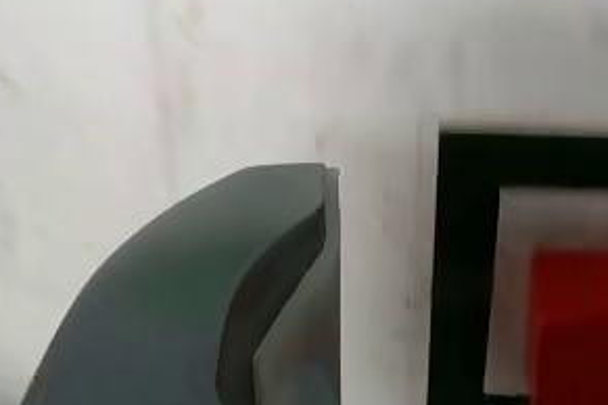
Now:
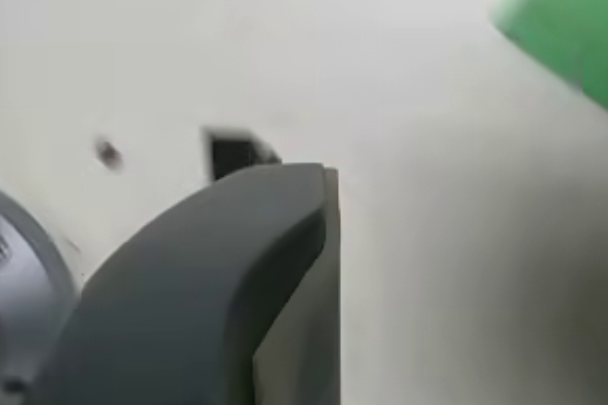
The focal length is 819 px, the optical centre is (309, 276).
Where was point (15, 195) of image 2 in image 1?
out of view
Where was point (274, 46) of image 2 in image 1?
out of view
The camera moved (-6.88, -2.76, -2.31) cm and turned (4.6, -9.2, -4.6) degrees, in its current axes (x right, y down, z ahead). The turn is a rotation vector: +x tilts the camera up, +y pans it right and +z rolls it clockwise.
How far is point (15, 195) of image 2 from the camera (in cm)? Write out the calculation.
In image 1: out of view, so can't triangulate
Estimated depth ~ 32.1 cm
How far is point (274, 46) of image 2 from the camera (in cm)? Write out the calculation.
In image 1: out of view, so can't triangulate
Estimated depth ~ 26.2 cm
